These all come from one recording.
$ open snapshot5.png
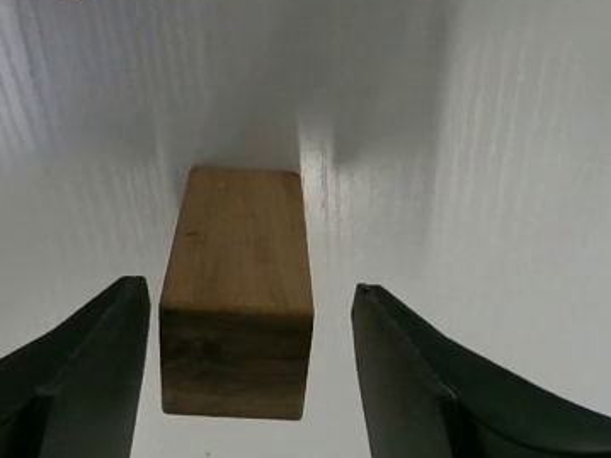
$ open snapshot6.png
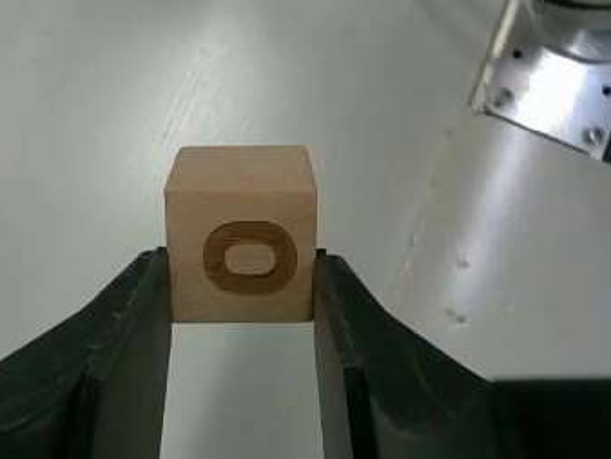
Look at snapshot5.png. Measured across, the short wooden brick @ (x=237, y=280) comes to 0.03 m.
